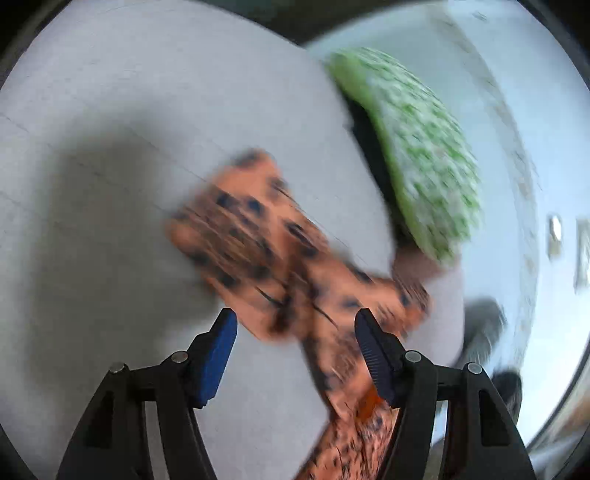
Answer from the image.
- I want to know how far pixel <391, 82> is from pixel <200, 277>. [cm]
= 47.5
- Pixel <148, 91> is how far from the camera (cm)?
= 10.9
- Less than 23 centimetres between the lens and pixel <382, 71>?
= Nope.
